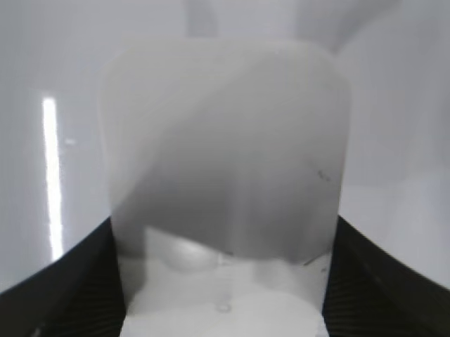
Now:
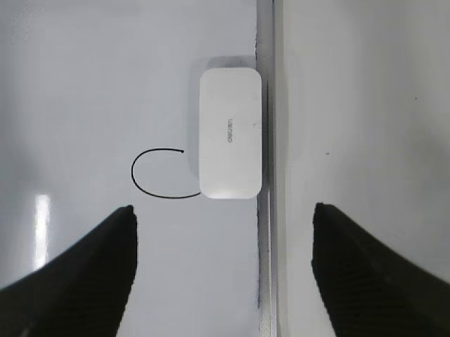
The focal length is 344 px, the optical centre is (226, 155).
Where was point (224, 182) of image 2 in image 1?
out of view
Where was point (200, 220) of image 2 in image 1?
out of view
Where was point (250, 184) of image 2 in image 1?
out of view
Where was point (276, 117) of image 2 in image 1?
out of view
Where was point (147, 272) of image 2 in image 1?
out of view
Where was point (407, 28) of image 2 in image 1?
out of view
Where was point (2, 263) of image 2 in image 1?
out of view
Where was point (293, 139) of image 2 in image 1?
out of view
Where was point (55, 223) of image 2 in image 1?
out of view
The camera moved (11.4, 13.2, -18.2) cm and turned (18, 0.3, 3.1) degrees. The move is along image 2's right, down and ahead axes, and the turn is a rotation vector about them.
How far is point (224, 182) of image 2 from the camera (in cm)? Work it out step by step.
Same point in image 1: out of view, so can't triangulate
Estimated depth ~ 33.3 cm
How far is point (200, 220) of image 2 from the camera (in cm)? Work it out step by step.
Same point in image 1: out of view, so can't triangulate
Estimated depth ~ 35.9 cm
